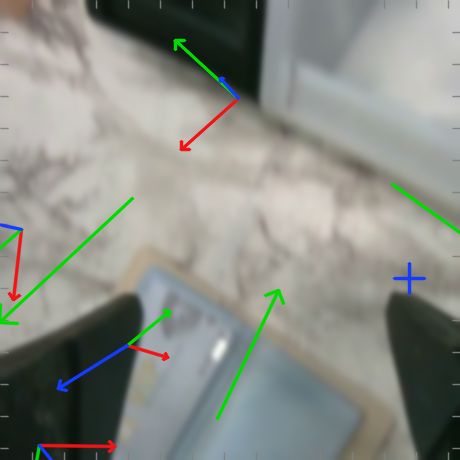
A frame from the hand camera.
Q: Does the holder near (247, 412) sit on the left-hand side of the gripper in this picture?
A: Yes
